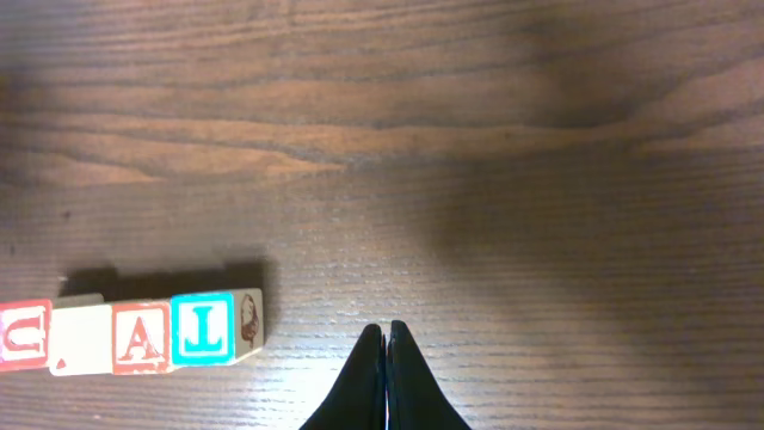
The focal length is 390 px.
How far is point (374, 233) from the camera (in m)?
0.192
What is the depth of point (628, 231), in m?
0.176
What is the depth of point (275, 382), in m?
0.189
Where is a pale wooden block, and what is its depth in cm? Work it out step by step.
Location: (80, 324)
Edges: (79, 307), (81, 374)
Size in the image = sqrt((81 - 79)^2 + (374 - 307)^2) = 67 px
True size: about 2.9 cm
Depth = focal length * true size / size in the image = 390 * 2.9 / 67 = 16.9 cm
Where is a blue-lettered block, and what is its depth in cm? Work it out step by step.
Location: (203, 312)
Edges: (202, 294), (204, 365)
Size in the image = sqrt((204 - 202)^2 + (365 - 294)^2) = 71 px
True size: about 3.0 cm
Depth = focal length * true size / size in the image = 390 * 3.0 / 71 = 16.5 cm
